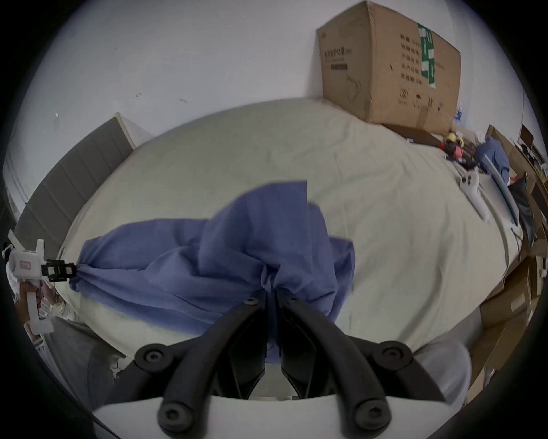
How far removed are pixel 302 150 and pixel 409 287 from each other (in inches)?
12.77

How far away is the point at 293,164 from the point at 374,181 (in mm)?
157

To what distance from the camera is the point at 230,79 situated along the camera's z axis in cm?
73.9

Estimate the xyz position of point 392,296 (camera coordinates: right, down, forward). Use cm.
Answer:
(13.0, 8.4, 13.5)

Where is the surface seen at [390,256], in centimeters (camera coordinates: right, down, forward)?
(14.3, 4.5, 16.4)

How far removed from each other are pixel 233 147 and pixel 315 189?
0.907 feet

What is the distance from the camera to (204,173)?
0.34 meters

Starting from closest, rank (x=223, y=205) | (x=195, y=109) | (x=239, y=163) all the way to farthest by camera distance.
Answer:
(x=223, y=205) → (x=239, y=163) → (x=195, y=109)

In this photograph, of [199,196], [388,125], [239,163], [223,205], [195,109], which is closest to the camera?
[223,205]

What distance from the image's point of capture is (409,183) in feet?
0.77

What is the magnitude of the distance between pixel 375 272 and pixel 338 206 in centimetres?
10.7

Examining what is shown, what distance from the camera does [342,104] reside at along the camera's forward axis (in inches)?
23.87

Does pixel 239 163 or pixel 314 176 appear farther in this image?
pixel 239 163

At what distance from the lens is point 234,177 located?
30.6 centimetres

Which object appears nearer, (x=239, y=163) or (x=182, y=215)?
(x=182, y=215)

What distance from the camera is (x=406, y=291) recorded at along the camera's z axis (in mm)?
133

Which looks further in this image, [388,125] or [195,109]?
[195,109]

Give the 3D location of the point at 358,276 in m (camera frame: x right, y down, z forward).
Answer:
(0.094, 0.063, 0.159)

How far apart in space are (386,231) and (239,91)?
110.6cm

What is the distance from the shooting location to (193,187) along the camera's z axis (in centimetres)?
31.0

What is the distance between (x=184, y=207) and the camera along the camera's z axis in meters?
0.27

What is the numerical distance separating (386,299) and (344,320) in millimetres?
53

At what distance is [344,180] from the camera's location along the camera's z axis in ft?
0.85
